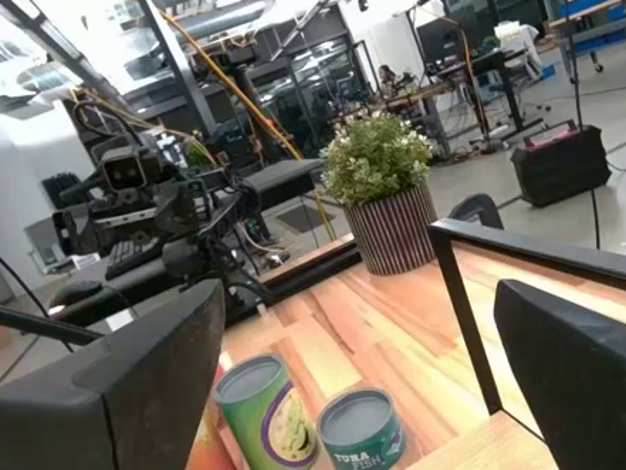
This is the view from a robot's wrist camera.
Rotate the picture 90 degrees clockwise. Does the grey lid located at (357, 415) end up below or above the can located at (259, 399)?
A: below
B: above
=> A: below
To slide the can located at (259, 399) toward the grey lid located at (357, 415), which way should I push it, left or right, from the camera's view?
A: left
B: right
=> B: right
